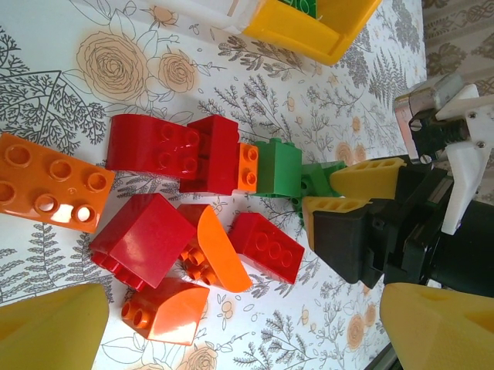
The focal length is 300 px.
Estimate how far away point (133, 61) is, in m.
0.181
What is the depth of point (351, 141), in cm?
36.3
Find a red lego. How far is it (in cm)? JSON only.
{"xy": [268, 248], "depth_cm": 22.1}
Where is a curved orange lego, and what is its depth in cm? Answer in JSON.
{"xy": [211, 261], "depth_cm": 17.6}
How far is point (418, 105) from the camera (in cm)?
14.8
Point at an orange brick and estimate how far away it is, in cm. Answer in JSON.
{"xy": [49, 186], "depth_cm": 13.1}
